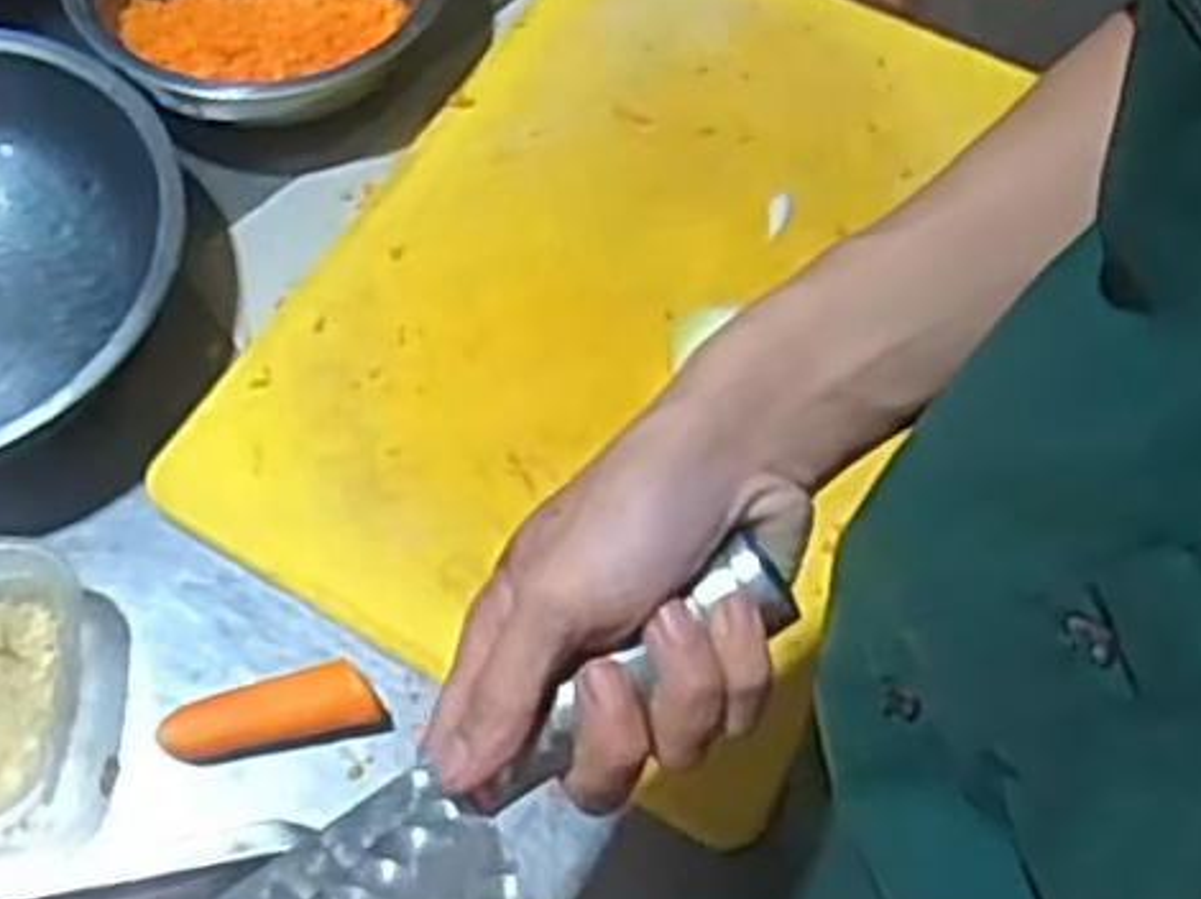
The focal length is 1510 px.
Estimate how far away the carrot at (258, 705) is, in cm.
60.6
